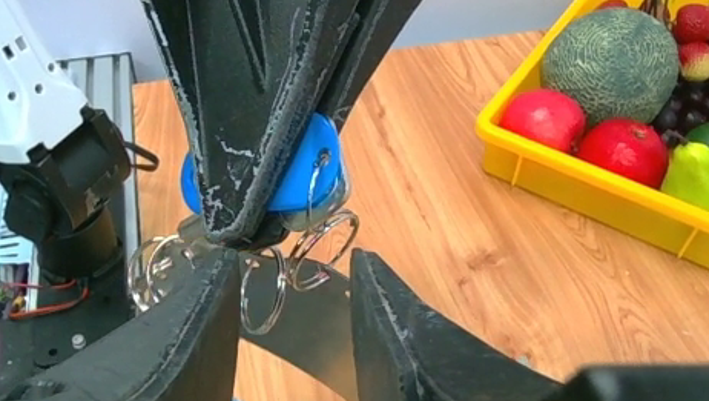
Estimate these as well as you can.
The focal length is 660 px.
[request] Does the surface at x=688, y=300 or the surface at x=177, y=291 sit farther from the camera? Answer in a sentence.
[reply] I'd go with the surface at x=688, y=300.
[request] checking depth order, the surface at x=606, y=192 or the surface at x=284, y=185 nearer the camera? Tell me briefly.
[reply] Closer: the surface at x=284, y=185
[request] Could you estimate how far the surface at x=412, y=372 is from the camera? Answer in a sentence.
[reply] That's 8.0 centimetres.
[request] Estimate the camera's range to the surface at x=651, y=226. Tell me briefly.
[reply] Close to 57.1 centimetres.
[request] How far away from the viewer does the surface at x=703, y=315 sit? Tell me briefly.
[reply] Looks like 54.5 centimetres.
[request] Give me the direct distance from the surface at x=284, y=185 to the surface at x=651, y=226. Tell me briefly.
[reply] Around 50.1 centimetres, point to point.
